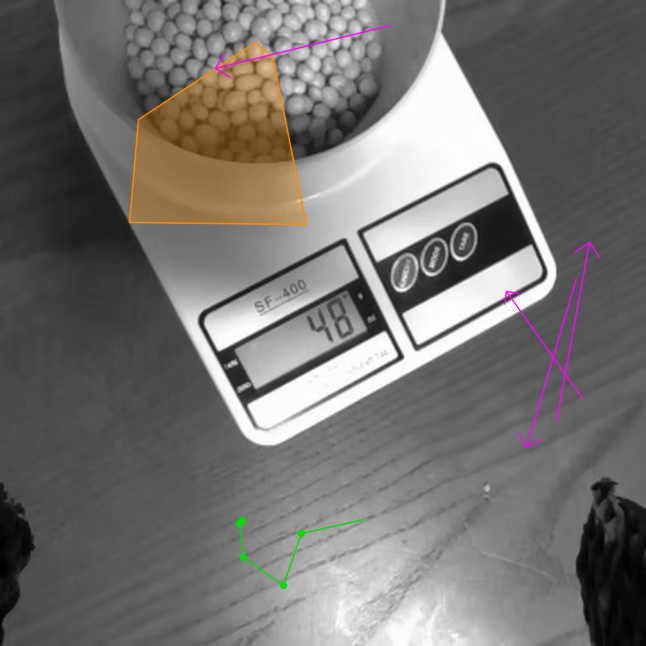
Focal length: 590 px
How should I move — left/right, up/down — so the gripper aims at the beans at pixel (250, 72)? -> Left by 20 mm, up by 62 mm.
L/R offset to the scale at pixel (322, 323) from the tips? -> Right by 6 mm.
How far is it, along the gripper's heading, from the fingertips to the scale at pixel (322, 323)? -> 143 mm.
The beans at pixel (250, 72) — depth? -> 203 mm.
